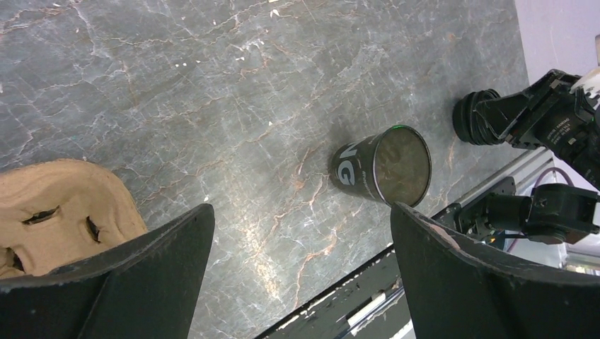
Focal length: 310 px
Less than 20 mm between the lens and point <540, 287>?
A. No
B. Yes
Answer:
A. No
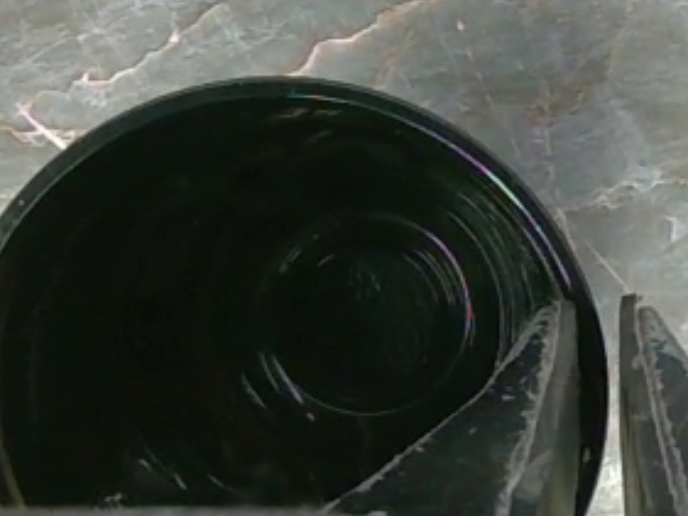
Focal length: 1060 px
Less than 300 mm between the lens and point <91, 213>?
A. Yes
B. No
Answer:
A. Yes
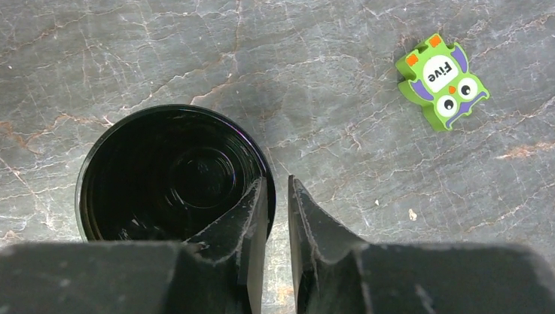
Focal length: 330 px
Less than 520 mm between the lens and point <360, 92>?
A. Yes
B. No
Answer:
A. Yes
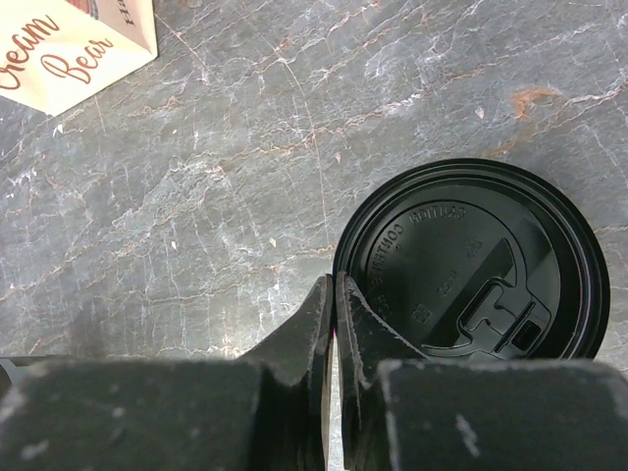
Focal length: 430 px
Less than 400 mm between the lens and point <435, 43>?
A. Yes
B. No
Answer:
A. Yes
